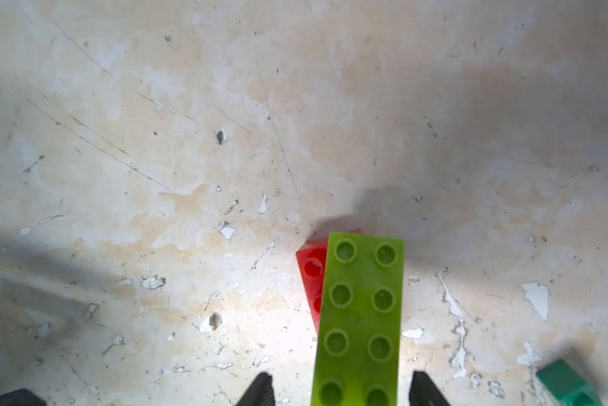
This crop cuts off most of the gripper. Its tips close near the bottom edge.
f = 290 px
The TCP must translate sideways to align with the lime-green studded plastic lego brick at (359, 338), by 0.9 cm right.
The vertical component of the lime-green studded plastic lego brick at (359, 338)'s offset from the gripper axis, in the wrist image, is 0.7 cm up.
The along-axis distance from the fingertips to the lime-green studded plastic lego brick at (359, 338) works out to 1.4 cm.
